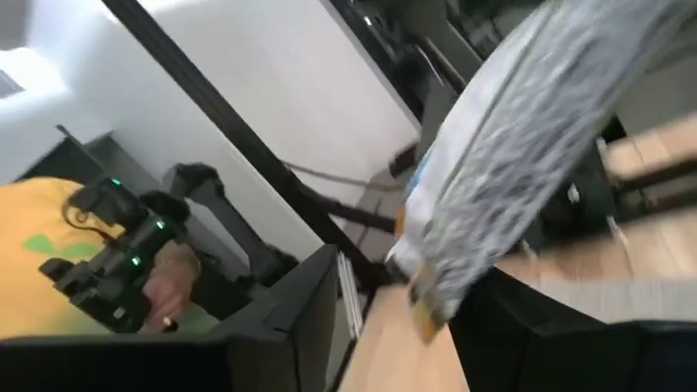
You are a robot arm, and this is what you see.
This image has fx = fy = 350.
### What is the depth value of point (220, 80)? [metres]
Around 3.222m.

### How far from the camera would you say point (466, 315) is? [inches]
Roughly 3.3in.

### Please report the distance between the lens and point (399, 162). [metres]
The camera is 3.698m from point (399, 162).

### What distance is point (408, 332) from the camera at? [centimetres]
Roughly 54.7cm from the viewpoint.

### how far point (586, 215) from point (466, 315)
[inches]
18.5in or so.

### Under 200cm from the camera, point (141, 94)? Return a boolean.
False

